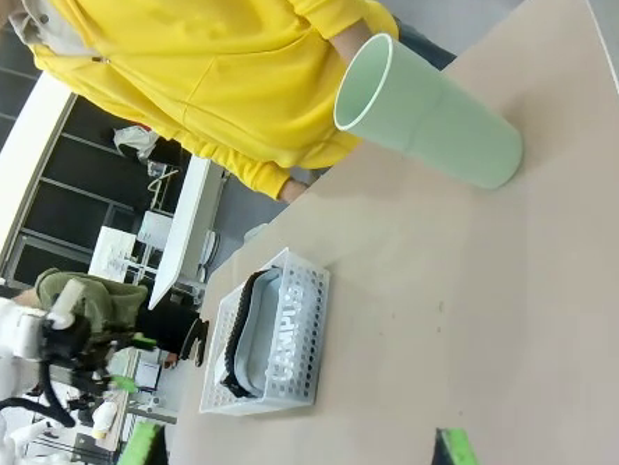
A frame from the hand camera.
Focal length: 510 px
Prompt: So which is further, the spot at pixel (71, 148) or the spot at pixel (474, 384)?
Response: The spot at pixel (71, 148).

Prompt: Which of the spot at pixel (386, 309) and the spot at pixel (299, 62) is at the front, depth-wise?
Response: The spot at pixel (386, 309).

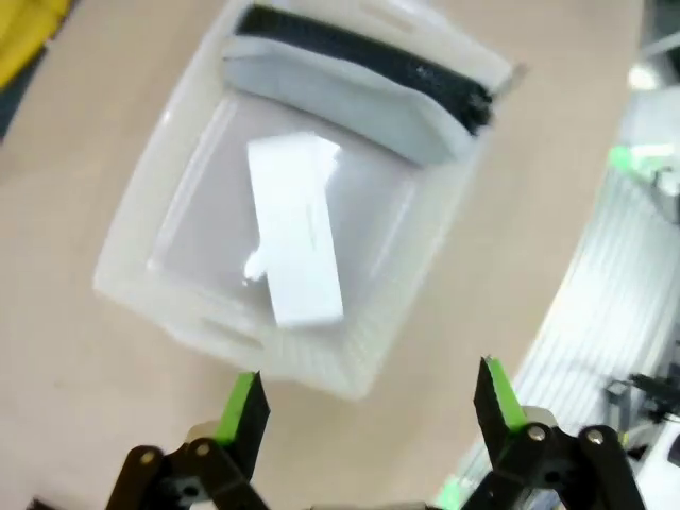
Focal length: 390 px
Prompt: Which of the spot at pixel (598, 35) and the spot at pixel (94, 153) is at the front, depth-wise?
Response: The spot at pixel (94, 153).

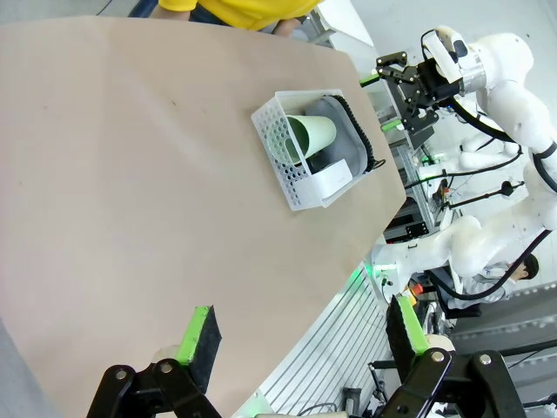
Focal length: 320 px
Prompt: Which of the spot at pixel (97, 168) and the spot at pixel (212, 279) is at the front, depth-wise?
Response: The spot at pixel (97, 168).

